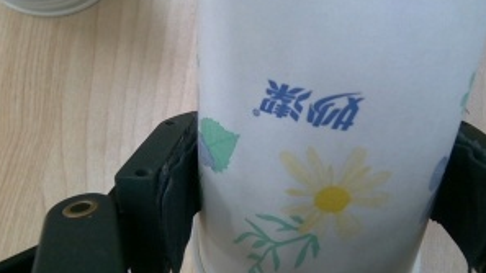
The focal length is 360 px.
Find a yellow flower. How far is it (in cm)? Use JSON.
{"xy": [331, 192], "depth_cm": 6.6}
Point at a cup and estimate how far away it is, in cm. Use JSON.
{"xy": [346, 18], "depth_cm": 5.1}
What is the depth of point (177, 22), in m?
0.171
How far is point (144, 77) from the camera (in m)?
0.167
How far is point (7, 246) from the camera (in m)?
0.156
